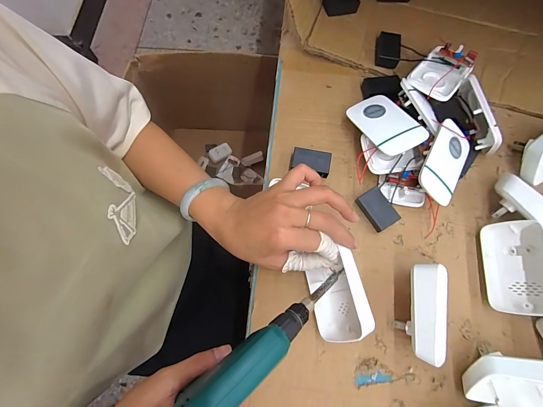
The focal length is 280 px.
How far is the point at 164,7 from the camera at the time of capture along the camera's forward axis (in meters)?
1.45

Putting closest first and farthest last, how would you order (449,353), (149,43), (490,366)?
(490,366) → (449,353) → (149,43)

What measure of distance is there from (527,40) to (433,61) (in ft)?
0.60

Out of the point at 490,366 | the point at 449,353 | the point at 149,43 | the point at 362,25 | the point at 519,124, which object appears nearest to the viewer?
the point at 490,366

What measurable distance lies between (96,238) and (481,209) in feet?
1.38

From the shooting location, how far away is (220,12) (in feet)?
4.66

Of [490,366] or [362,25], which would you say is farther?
[362,25]

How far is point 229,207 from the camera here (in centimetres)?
29.5

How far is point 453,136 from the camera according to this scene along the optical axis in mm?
329

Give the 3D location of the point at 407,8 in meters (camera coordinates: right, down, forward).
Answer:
(0.210, -0.301, 0.432)

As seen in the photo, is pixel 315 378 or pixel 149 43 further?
pixel 149 43

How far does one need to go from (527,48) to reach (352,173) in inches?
13.12

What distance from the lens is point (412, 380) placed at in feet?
0.97

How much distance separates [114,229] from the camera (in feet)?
0.74

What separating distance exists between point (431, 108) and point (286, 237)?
25.8 centimetres

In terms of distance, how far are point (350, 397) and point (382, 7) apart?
1.760ft

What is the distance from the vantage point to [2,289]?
16.3 cm

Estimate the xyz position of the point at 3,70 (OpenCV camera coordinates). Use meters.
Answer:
(-0.165, -0.082, 0.172)

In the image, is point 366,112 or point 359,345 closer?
point 359,345

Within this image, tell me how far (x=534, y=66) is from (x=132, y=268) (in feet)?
1.91

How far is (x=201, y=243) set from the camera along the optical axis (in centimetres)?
49.5

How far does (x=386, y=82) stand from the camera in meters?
0.39

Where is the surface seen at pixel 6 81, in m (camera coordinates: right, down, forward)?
(-0.163, -0.075, 0.173)
